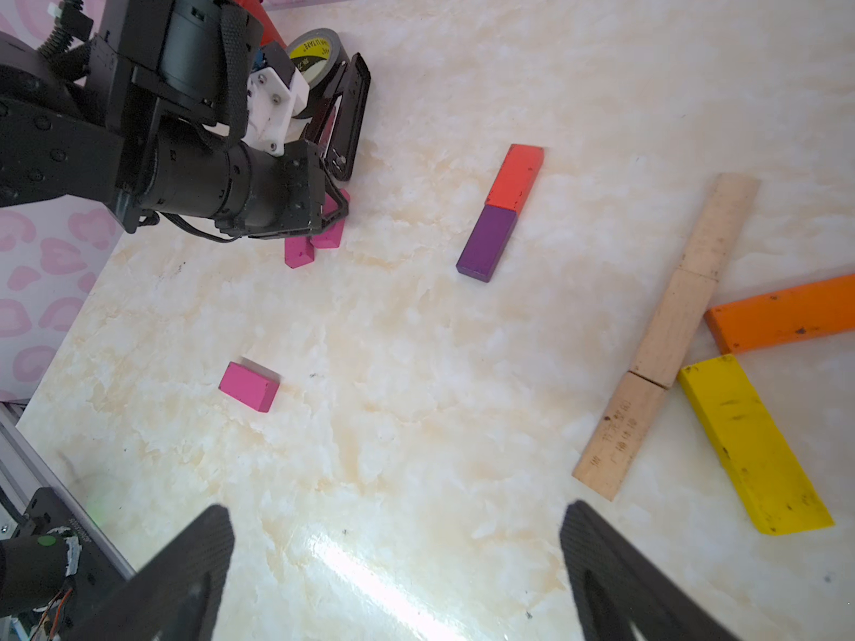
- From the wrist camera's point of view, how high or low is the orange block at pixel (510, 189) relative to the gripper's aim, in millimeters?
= 40 up
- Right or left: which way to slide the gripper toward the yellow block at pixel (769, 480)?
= right
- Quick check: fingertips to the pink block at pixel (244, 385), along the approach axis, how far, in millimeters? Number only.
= 231
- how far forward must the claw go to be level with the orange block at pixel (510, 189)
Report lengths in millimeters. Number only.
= 269
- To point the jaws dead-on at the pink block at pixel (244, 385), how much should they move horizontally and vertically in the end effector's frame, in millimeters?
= 146 left / 129 down
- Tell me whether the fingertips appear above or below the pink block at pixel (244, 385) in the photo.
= below
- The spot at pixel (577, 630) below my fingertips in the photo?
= yes
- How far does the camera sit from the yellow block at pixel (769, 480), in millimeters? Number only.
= 202
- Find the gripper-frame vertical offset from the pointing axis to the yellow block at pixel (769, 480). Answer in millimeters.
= 78 down
